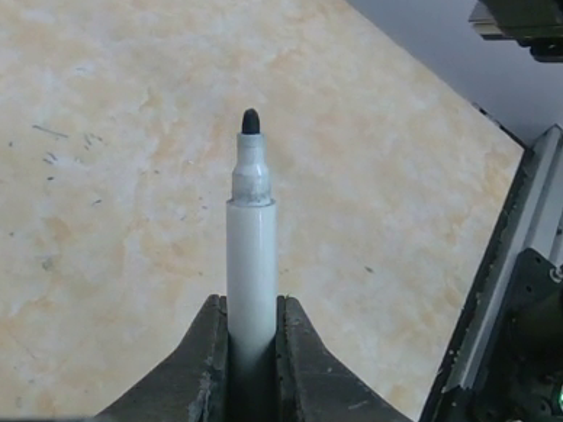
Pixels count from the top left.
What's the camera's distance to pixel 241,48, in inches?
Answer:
approx. 22.3 in
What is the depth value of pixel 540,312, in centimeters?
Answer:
approx. 49.4 cm
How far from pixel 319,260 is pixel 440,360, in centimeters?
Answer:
approx. 12.1 cm
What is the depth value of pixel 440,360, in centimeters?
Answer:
approx. 48.5 cm
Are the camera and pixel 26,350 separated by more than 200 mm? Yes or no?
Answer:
yes
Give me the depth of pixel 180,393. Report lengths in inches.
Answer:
approx. 3.5 in
